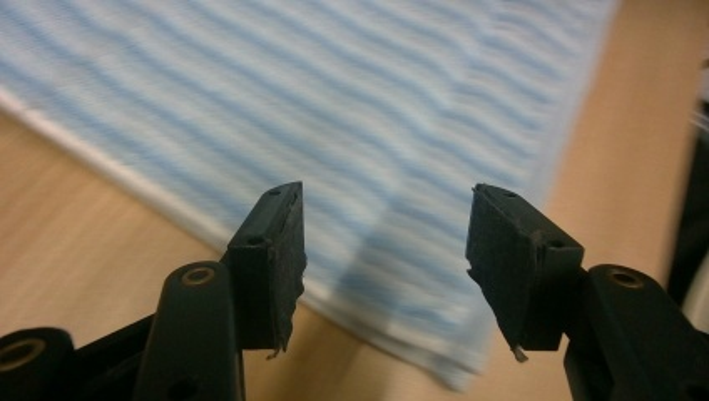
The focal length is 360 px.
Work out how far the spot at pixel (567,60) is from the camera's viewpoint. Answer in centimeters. 20.8 cm
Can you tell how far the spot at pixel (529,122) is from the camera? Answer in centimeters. 18.7 cm
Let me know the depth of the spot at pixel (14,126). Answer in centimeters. 15.3 cm
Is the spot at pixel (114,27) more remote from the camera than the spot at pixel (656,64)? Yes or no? no
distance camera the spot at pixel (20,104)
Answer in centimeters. 15.6 cm
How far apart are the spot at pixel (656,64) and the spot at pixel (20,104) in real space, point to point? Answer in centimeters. 33.5 cm
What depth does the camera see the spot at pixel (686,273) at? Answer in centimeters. 16.8 cm
